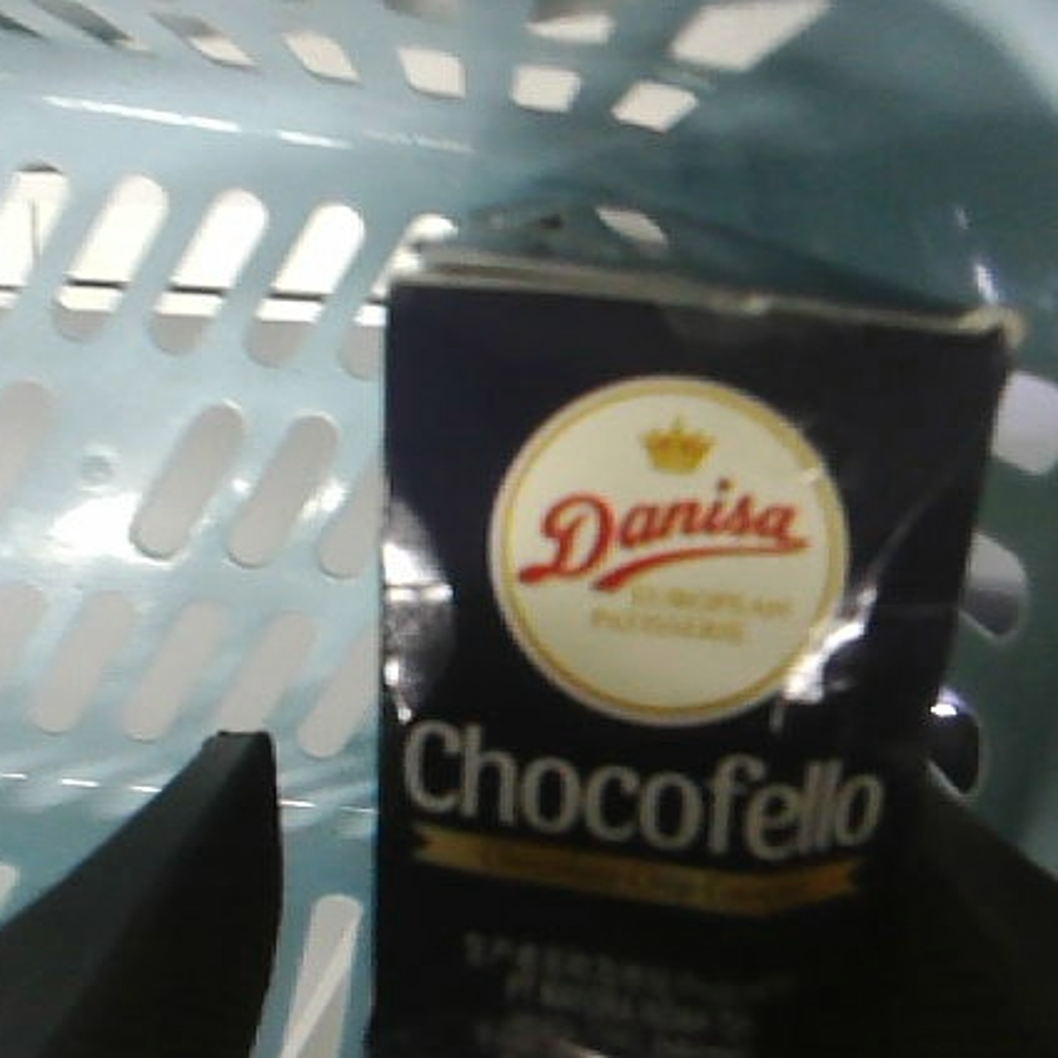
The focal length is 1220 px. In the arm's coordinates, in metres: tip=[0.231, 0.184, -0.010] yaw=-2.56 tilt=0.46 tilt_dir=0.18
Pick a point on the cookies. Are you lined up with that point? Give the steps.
Cookies: pixel (658, 700)
Going straight down, the gripper lands at: (528, 815)
Error right in the picture ≈ 0.019 m
Error up in the picture ≈ 0.023 m
Picture right, in the arm's axes = (cos(yaw), sin(yaw)) = (cos(-2.56), sin(-2.56)) = (-0.836, -0.549)
Picture up, in the arm's axes = (-sin(yaw), cos(yaw)) = (0.549, -0.836)
Move = error right × picture right + error up × picture up = 0.019 × (-0.836, -0.549) + 0.023 × (0.549, -0.836) = (-0.003, -0.030) m
New position = tip + move = (0.231, 0.184) + (-0.003, -0.030) = (0.228, 0.154) m
Distance to move = √((-0.003)² + (-0.030)²) = 0.030 m
Lined up (within 0.02 m)? 0.030 ≥ 0.02, so no
